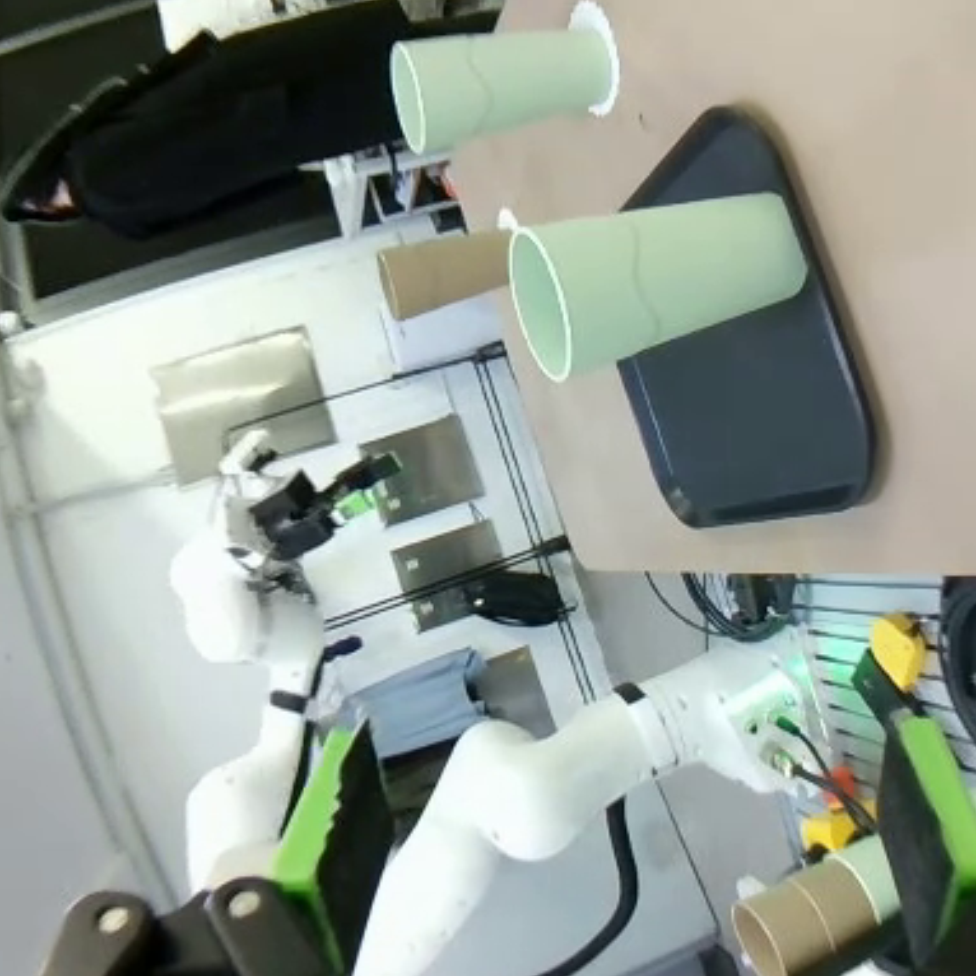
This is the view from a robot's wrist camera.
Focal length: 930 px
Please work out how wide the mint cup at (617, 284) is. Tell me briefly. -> 0.072 meters or so.
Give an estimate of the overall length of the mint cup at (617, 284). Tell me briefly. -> 0.169 meters, roughly.
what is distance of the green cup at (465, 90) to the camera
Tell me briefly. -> Close to 0.627 meters.
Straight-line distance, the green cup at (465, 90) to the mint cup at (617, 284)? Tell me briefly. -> Straight line: 0.263 meters.
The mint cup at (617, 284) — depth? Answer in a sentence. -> I'd estimate 0.474 meters.
